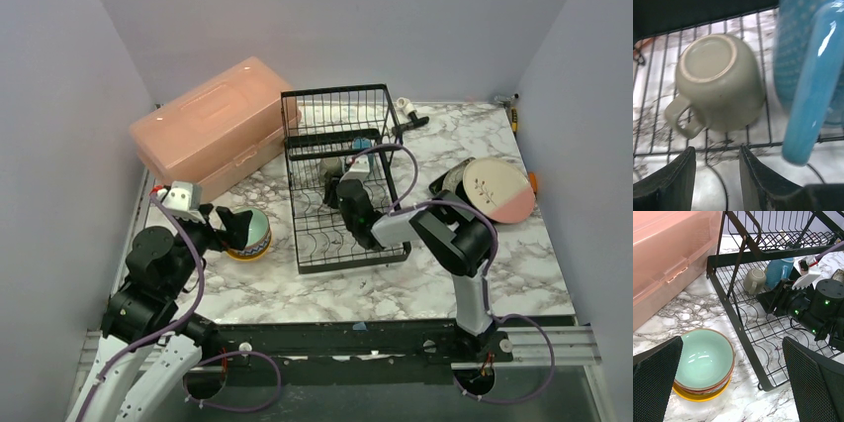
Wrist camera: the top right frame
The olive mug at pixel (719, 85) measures 58 mm across.
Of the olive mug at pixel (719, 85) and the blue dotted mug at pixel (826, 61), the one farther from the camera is the olive mug.
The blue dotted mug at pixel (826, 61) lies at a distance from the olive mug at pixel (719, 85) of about 68 mm.
